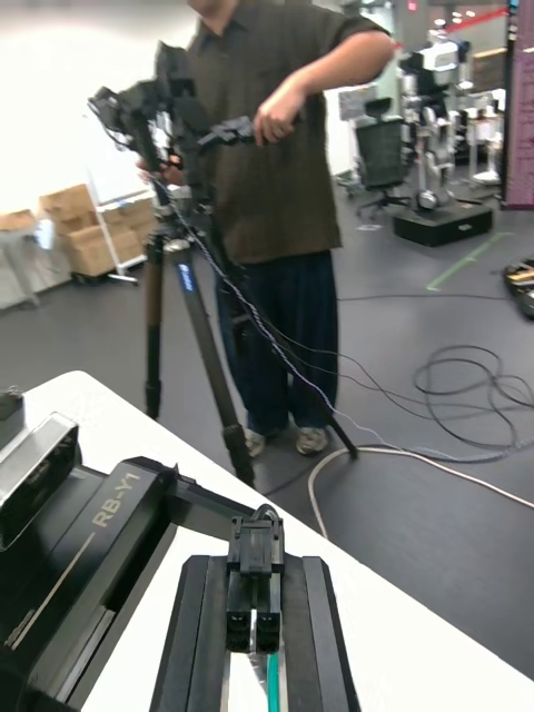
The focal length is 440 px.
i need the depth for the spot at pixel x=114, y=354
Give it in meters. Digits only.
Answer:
3.16
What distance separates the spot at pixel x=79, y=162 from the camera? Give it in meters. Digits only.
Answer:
4.80
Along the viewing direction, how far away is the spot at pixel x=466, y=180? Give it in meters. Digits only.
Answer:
4.57
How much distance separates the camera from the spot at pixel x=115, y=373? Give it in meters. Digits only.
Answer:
2.87
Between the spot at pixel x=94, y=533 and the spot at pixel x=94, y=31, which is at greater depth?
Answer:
spot at pixel x=94, y=31
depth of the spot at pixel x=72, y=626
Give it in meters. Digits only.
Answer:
0.16
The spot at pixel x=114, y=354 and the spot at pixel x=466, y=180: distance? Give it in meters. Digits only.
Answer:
3.98
